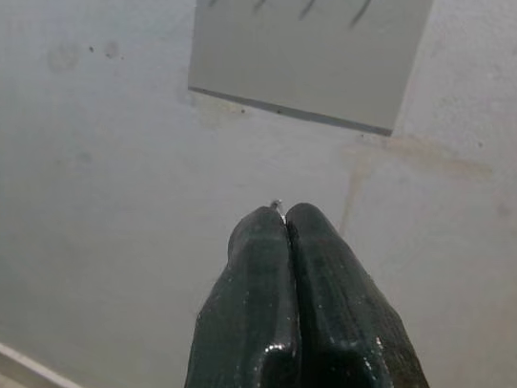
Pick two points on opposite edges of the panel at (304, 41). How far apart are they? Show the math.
True size: about 29.2 cm
Opposite edges: (194, 27), (415, 56)
Size in pixels = sqrt((415 - 194)^2 + (56 - 27)^2) = 223 px
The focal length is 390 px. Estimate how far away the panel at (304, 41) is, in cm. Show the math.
Depth = focal length * true size / size in pixels = 390 * 29.2 / 223 = 51.1 cm
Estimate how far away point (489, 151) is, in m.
0.449
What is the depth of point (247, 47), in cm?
51.5
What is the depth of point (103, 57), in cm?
61.4
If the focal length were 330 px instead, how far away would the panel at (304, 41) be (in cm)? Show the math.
Depth = focal length * true size / size in pixels = 330 * 29.2 / 223 = 43.2 cm
